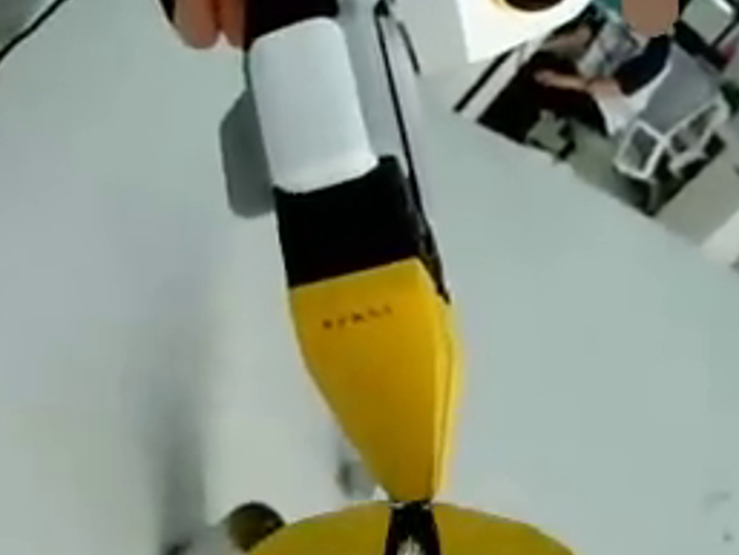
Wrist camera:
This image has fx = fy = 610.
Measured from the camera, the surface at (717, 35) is 480.4cm away.
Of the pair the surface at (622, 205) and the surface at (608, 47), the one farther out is the surface at (608, 47).
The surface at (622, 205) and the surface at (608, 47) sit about 170.5cm from each other.
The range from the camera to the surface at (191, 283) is 29.3cm.
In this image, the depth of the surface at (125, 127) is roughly 33.4cm.
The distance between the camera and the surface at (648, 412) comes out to 47.1cm.
